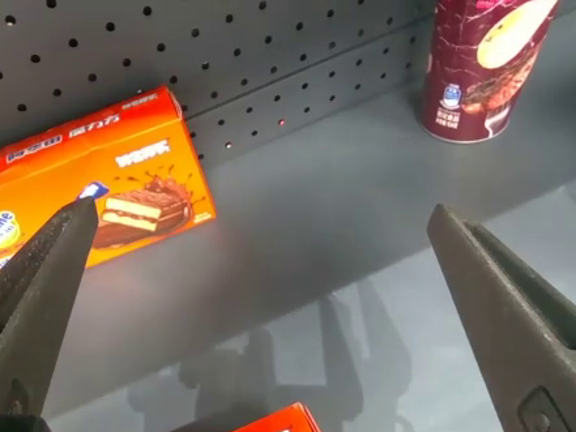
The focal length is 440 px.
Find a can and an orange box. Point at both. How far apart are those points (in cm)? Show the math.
Can: at (487, 37), depth ~ 27.0 cm
Orange box: at (116, 157), depth ~ 27.8 cm
Difference across the image ~ 24.6 cm
Depth difference = 27.8 - 27.0 = 0.8 cm
Distance = sqrt(difference across the image**2 + depth difference**2) = sqrt(24.6**2 + 0.8**2) = 24.6 cm
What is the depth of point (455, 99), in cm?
31.3
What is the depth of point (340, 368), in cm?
26.3
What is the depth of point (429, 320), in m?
0.27
